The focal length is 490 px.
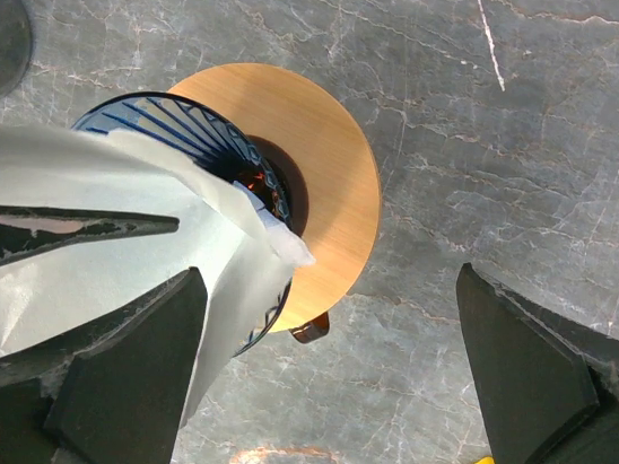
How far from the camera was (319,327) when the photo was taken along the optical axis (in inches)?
9.75

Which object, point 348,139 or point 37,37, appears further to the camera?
point 37,37

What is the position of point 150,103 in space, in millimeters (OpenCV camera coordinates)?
(-49, -40, 154)

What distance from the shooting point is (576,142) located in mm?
265

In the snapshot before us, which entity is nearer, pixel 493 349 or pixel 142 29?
pixel 493 349

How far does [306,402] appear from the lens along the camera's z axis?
12.99 inches

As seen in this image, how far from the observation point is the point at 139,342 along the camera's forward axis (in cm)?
10.1

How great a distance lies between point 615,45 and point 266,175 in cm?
21.9

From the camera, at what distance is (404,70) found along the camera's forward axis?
28.2 centimetres

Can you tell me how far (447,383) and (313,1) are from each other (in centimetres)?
24.9

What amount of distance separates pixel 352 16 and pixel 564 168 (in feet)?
0.50

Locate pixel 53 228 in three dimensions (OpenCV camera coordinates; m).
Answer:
(-0.060, -0.001, 0.119)

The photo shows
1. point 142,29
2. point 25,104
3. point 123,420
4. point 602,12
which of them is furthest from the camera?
point 25,104

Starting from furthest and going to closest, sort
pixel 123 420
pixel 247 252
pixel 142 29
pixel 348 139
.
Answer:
pixel 142 29 > pixel 348 139 > pixel 247 252 > pixel 123 420

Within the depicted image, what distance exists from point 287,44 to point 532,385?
0.842 feet

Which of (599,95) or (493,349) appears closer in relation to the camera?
(493,349)

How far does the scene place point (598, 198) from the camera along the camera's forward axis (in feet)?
0.88

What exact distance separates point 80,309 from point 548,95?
254 millimetres

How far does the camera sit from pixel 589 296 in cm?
27.6

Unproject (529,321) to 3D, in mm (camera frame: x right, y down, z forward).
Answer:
(44, 18, 96)

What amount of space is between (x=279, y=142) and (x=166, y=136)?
0.06 metres

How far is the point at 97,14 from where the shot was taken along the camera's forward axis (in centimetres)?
32.4

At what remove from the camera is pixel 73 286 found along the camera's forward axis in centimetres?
15.8
